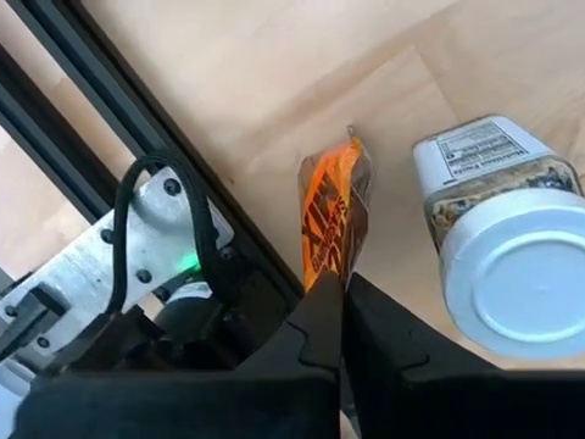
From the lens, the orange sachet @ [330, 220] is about 0.118 metres away.
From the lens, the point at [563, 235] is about 0.090 metres away.
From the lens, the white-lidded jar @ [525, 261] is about 0.094 metres away.
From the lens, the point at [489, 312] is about 0.100 metres away.
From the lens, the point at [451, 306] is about 0.102 metres away.
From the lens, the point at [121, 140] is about 0.222 metres away.
